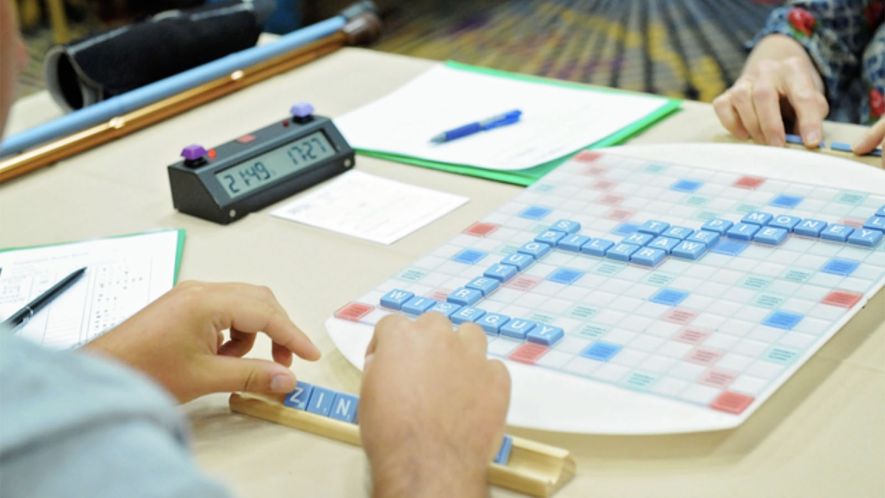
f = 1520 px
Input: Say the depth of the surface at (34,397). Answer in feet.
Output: about 2.3 feet
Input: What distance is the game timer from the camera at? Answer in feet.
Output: about 4.2 feet
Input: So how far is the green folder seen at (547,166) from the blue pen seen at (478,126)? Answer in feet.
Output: about 0.4 feet
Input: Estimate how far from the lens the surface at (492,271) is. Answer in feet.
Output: about 3.6 feet
